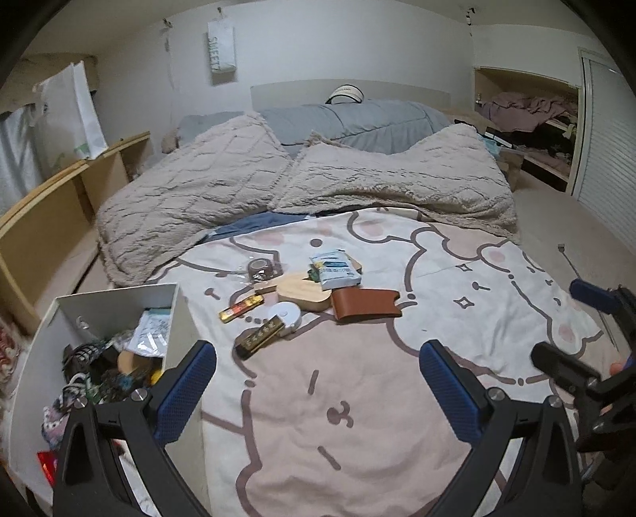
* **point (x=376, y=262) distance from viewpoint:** 45.1 cm
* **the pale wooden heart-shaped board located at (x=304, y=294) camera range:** 38.0 cm
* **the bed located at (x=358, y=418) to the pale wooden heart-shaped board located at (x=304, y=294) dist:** 20.2 cm
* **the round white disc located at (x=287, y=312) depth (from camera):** 37.0 cm
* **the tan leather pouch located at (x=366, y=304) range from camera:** 35.6 cm
